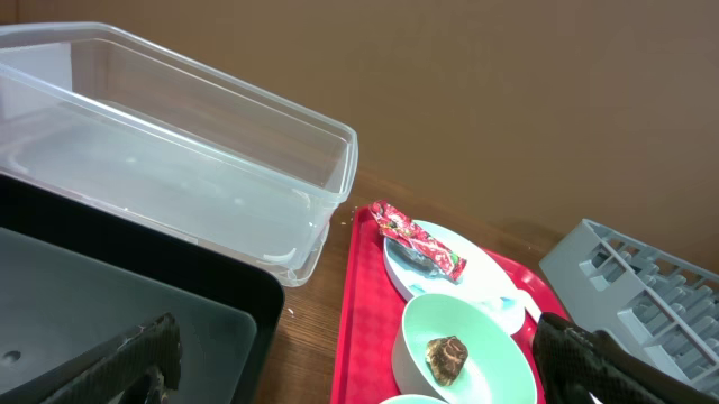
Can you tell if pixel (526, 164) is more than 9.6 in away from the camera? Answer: Yes.
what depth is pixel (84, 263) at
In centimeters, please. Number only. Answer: 26.7
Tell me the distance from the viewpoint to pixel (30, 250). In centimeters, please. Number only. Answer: 25.7
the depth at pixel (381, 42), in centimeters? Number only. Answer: 51.7
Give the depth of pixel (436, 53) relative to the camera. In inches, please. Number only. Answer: 20.5
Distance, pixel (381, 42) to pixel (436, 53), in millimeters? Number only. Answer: 80
